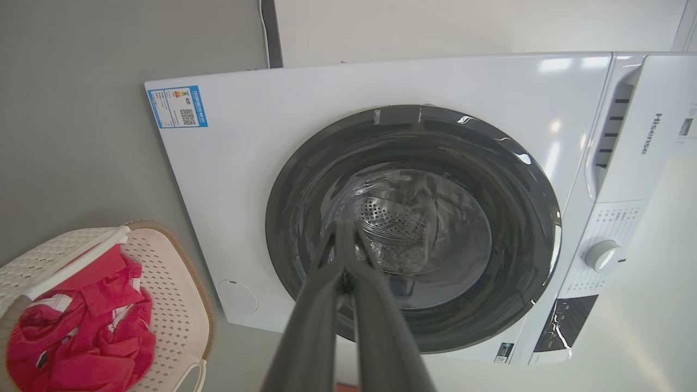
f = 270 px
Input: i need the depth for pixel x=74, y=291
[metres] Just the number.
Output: 0.338
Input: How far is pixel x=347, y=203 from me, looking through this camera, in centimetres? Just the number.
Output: 48.3
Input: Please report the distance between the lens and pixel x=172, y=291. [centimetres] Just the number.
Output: 45.6
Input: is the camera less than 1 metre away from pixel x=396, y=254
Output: yes
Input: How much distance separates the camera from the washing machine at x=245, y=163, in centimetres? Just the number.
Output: 47.4
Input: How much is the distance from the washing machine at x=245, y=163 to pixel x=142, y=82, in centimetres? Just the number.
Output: 24.0
